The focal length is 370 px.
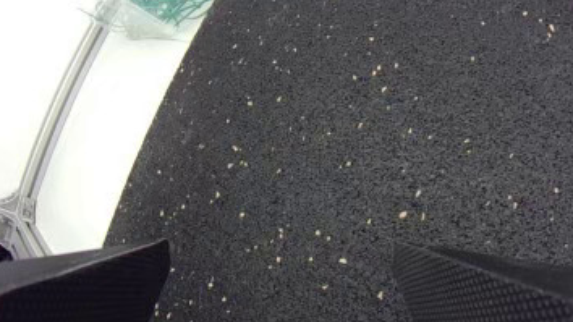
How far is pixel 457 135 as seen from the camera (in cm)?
26.4

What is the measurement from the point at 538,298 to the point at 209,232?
0.337 meters

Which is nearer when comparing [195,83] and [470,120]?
[470,120]

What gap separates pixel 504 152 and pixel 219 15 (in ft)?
1.287

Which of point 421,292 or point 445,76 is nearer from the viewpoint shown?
point 421,292

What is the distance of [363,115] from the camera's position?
0.312m

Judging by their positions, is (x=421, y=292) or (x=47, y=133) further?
(x=47, y=133)

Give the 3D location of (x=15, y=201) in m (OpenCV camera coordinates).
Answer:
(-0.579, 0.089, 0.628)

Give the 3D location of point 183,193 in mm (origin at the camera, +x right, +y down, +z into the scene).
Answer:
(-114, 36, 396)

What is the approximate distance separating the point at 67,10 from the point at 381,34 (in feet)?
2.222

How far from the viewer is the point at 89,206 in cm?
52.1

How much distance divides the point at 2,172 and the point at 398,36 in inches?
31.07

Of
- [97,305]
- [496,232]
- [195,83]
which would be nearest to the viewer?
[97,305]

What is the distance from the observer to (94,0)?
1.368ft

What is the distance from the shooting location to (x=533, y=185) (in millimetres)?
222

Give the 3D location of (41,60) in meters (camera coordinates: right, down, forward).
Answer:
(-0.519, -0.210, 0.632)

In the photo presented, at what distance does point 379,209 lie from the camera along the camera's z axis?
0.280m

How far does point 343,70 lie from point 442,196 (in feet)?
0.497

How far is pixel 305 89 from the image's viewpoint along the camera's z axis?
13.88 inches

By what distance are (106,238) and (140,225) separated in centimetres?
7.8

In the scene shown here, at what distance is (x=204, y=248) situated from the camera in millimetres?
356

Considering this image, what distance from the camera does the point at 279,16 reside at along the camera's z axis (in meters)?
0.406

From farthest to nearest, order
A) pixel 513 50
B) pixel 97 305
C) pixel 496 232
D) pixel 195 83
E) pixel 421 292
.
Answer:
pixel 195 83, pixel 513 50, pixel 496 232, pixel 421 292, pixel 97 305
